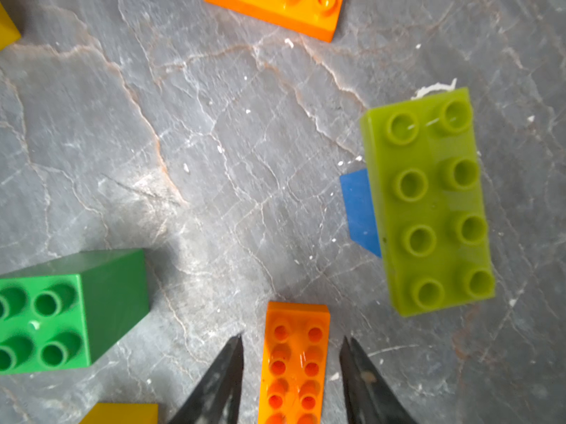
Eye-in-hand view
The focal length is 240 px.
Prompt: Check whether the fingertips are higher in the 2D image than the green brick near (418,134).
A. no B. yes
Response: A

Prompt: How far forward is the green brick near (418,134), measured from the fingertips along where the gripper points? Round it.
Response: 1 cm

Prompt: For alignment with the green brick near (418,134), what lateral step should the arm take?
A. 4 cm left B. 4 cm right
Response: B

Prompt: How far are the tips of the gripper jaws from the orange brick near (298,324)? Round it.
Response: 2 cm

